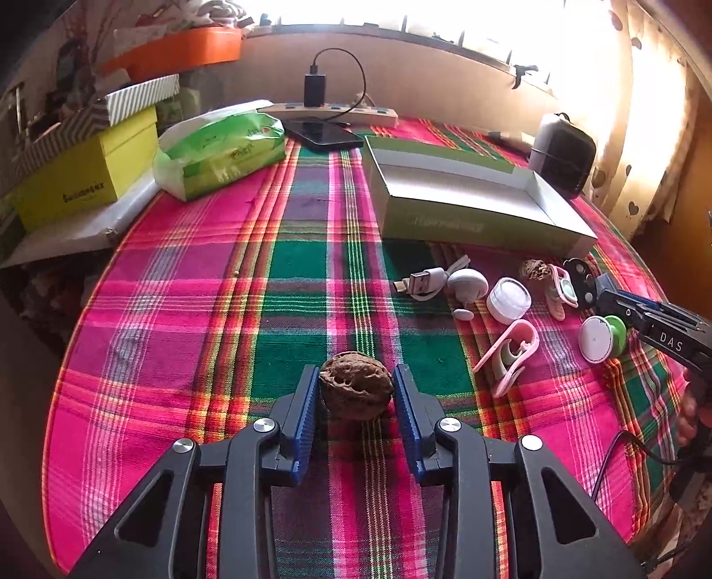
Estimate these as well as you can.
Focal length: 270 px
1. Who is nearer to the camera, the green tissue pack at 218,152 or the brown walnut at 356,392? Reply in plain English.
Looking at the green tissue pack at 218,152 and the brown walnut at 356,392, the camera sits closer to the brown walnut.
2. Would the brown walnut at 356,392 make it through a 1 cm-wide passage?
no
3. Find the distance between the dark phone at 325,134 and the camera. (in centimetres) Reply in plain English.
The dark phone at 325,134 has a depth from the camera of 32.7 cm.
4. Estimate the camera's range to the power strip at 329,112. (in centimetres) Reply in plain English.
The distance from the camera to the power strip at 329,112 comes out to 39.6 cm.
